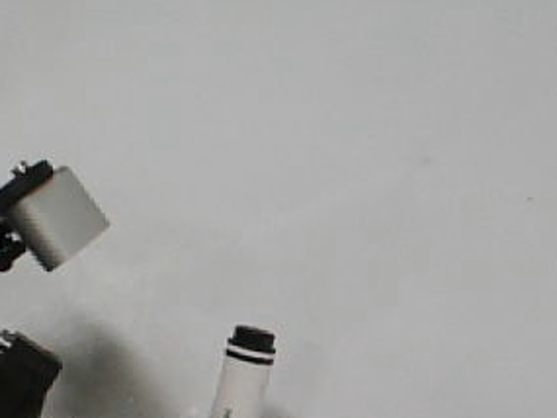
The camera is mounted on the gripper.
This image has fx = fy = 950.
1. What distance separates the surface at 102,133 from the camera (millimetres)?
About 460 mm
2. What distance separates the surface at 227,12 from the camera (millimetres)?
About 457 mm
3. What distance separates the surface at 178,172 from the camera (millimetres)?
About 419 mm
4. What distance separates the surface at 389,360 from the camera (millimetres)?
About 322 mm
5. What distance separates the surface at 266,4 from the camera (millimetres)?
About 445 mm
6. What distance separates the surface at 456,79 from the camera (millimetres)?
About 368 mm
